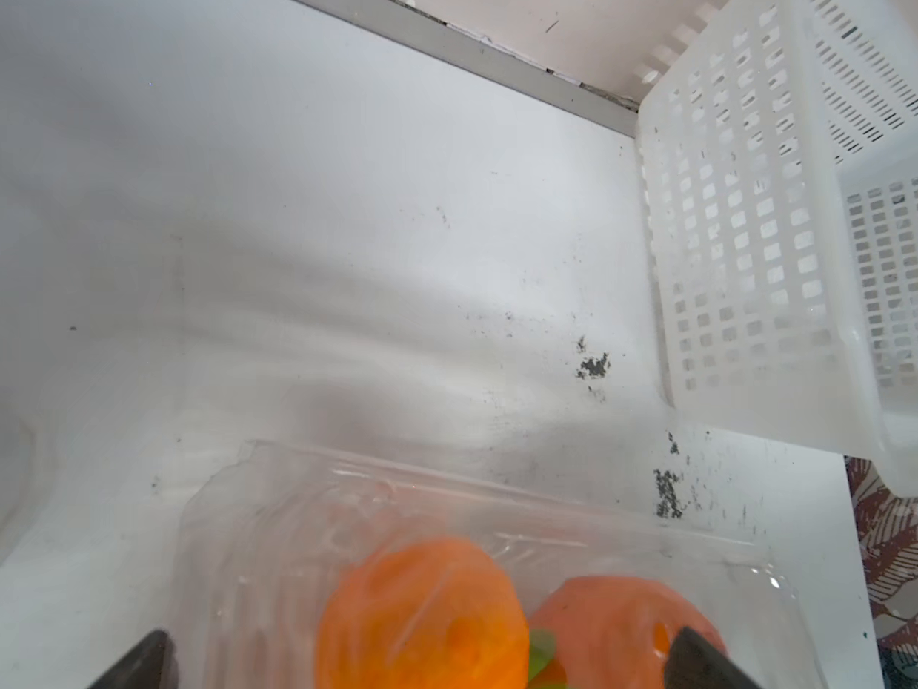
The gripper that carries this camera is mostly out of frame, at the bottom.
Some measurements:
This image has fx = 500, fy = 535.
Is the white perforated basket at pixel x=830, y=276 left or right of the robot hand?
right
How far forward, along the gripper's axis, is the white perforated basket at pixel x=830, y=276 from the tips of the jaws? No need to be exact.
~14 cm
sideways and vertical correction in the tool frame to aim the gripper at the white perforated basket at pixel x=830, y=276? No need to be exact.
right: 17 cm, then up: 3 cm
